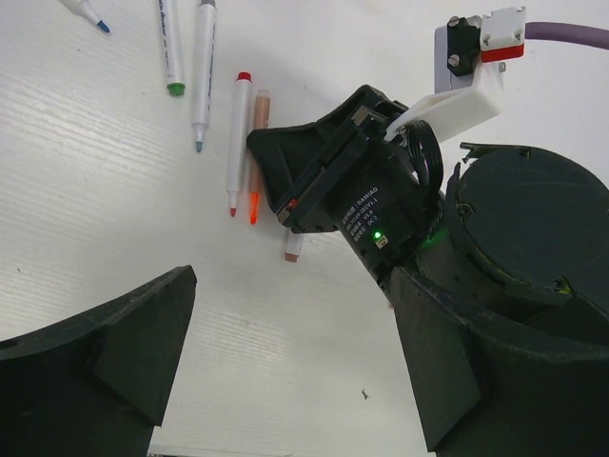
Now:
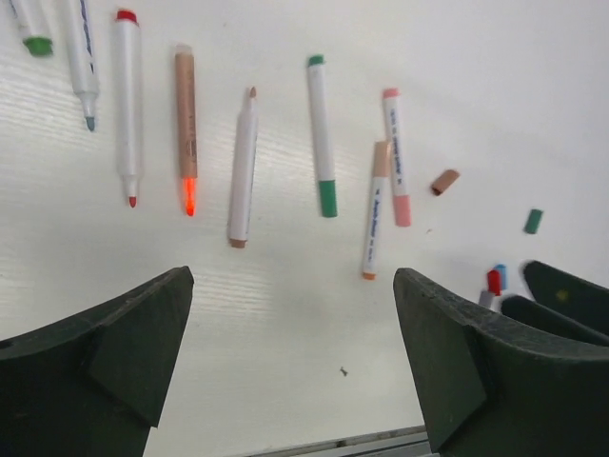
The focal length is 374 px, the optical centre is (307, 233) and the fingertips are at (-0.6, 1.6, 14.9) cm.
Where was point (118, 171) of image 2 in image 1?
[226, 188]
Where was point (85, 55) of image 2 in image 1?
[205, 98]
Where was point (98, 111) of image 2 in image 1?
[206, 139]
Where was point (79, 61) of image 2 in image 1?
[201, 102]
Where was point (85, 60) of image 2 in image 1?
[205, 101]
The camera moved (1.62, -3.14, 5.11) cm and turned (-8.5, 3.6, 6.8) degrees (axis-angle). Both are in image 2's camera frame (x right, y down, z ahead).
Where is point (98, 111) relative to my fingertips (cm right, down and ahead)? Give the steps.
Match in image 1: (206, 139)
Lens distortion: small
With the camera's turn undone = (206, 139) rotated by (8.5, -3.6, -6.8) degrees = (160, 90)
Parallax in x = 160 − 98 = 62 px
Pixels from centre = 160 − 307 = -147 px
Depth = (focal length × move right − pixels from centre × move ahead) / parallax = (374 × 1.62 − (-147) × 5.11) / 62 = (605.88 − (-751.17)) / 62 = 1357.05 / 62 = 21.9 cm
Right of the camera ≈ -12.4 cm
Down from the camera ≈ -7.2 cm
Offset = (right, down, depth) − fingertips = (-12.4, -7.2, 21.9) − (-0.6, 1.6, 14.9) = (-11.8, -8.8, 7.0) cm
Is that point where the fingertips would close? no
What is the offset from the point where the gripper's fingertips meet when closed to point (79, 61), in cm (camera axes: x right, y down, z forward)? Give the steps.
Match in image 1: (201, 102)
Lens distortion: small
With the camera's turn undone = (201, 102) rotated by (8.5, -3.6, -6.8) degrees = (148, 49)
Parallax in x = 148 − 79 = 69 px
Pixels from centre = 148 − 307 = -159 px
Depth = (focal length × move right − pixels from centre × move ahead) / parallax = (374 × 1.62 − (-159) × 5.11) / 69 = (605.88 − (-812.49)) / 69 = 1418.37 / 69 = 20.6 cm
Right of the camera ≈ -12.7 cm
Down from the camera ≈ -9.6 cm
Offset = (right, down, depth) − fingertips = (-12.7, -9.6, 20.6) − (-0.6, 1.6, 14.9) = (-12.1, -11.2, 5.7) cm
Is that point where the fingertips would close? no
